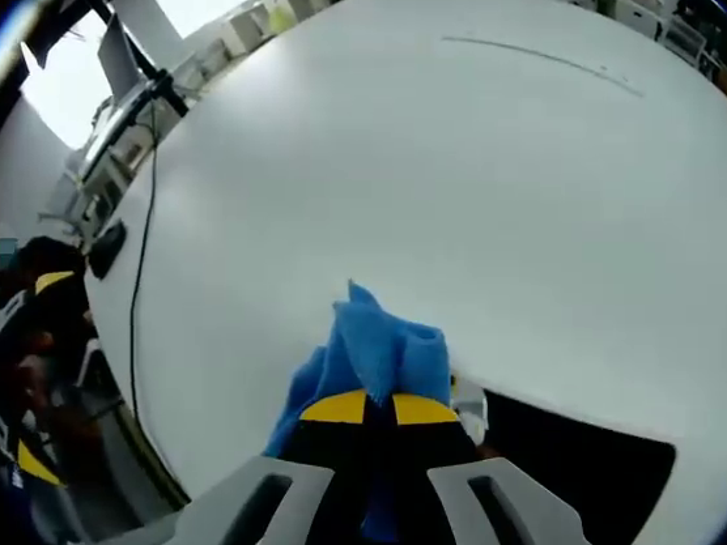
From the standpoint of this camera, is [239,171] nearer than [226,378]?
No

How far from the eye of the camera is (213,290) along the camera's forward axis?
0.194m

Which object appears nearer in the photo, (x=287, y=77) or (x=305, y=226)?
(x=305, y=226)

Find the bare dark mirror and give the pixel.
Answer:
(587, 465)

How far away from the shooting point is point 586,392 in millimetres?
101

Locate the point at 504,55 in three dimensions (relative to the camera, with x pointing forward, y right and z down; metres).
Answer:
(0.222, 0.169, -0.261)

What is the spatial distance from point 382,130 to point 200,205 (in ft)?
0.639

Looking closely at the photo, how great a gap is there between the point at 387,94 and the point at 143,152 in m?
2.945

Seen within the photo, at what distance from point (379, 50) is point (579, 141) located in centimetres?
28.0

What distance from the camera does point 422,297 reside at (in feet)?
0.487

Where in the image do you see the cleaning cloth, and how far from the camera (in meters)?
(378,348), 0.111 meters

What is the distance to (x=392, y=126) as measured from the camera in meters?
0.208

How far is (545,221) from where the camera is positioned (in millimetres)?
143

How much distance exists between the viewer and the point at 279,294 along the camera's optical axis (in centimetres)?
17.5

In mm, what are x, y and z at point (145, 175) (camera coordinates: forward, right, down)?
(354, -388, -171)

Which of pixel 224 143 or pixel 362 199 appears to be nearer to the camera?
pixel 362 199

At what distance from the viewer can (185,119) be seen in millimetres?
402

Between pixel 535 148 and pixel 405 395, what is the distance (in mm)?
193

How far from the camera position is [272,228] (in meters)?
0.199
